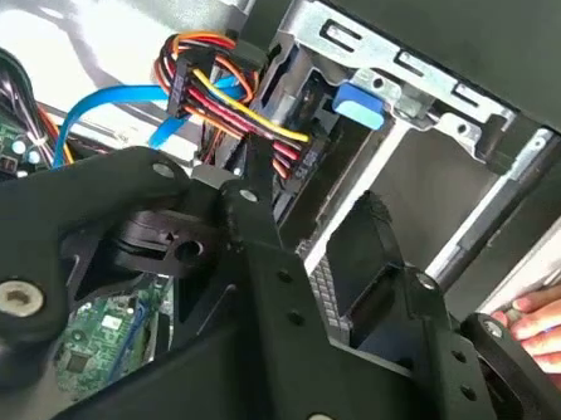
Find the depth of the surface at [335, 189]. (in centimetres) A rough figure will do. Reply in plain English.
Its depth is about 19cm.
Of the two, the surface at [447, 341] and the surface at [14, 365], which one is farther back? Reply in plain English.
The farther one is the surface at [447, 341].
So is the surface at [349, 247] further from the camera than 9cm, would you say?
Yes.
